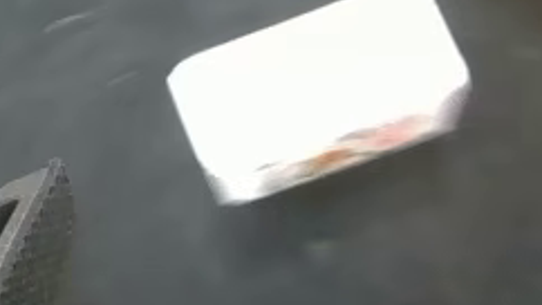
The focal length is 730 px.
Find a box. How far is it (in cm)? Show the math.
Location: (321, 86)
Edge pixels: (295, 18), (351, 167)
Apparent span = sqrt((351 - 295)^2 + (167 - 18)^2) = 159 px
Real span: about 5.3 cm
Depth = focal length * real span / apparent span = 730 * 5.3 / 159 = 24.3 cm
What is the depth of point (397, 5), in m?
0.236
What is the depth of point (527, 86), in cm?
26.8
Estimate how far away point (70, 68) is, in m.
0.276
